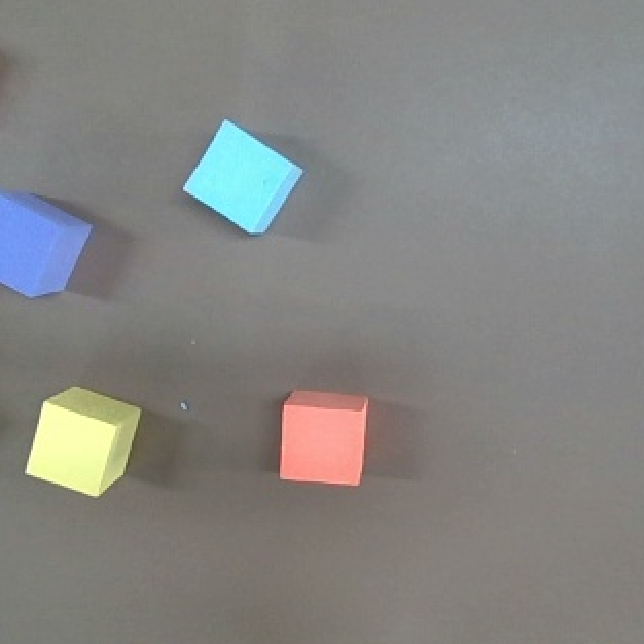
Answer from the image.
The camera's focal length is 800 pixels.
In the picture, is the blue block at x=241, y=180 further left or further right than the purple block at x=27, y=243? Right.
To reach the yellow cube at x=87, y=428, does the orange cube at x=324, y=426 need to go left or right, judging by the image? Left.
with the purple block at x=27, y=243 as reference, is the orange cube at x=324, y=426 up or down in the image Down.
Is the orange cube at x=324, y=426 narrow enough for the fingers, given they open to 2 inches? No.
